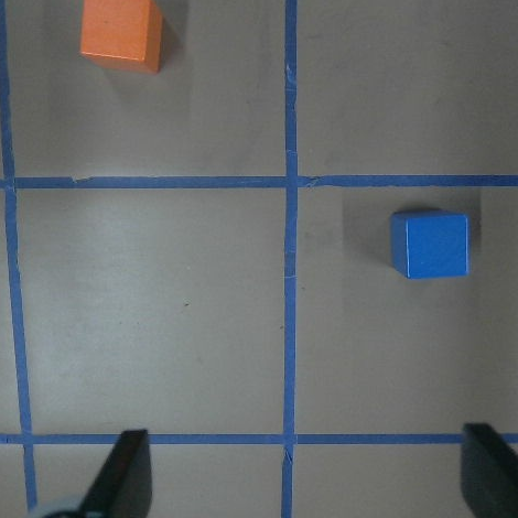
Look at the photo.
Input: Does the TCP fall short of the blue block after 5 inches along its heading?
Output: Yes
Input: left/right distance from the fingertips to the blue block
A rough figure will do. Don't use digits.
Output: Right by five inches
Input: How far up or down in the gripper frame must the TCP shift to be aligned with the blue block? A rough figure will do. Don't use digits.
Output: Up by two inches
